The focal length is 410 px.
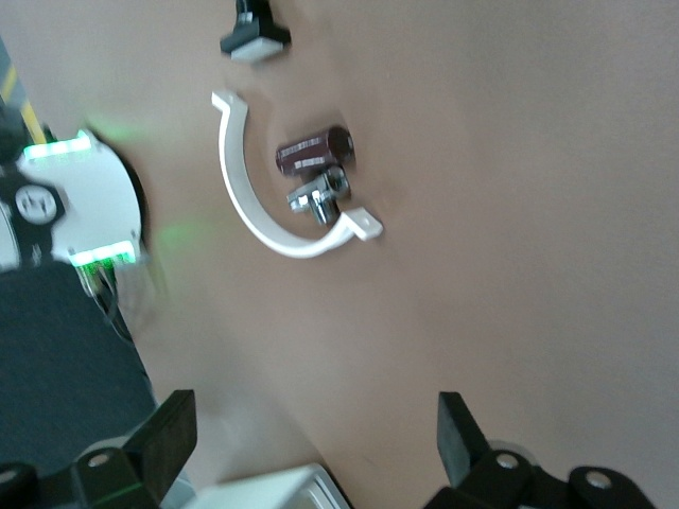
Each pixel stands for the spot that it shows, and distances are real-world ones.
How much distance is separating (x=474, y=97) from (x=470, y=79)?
1.1 cm

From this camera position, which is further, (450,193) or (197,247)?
(197,247)

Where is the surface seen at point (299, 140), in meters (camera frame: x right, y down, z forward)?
(-0.034, -0.094, 0.327)

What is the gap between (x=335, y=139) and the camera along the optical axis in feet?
1.02

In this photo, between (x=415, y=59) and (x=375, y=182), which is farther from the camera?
(x=375, y=182)

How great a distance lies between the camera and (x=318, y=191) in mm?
337

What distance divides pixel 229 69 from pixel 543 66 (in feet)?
0.89

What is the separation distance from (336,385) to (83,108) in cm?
51.3

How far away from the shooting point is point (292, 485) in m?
0.47

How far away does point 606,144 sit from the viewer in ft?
0.74

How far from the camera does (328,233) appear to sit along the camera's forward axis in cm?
37.1

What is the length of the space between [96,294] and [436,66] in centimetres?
63.2

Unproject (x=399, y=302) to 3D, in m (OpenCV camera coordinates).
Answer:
(0.048, 0.037, 0.349)

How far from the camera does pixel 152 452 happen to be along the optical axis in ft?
0.39

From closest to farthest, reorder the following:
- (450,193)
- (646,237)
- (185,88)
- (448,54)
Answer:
(646,237)
(448,54)
(450,193)
(185,88)

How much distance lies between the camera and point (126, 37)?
0.45m

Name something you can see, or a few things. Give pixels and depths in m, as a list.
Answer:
- black clip (254,32): 0.309 m
- dark cylinder (314,151): 0.316 m

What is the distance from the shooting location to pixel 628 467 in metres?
0.28
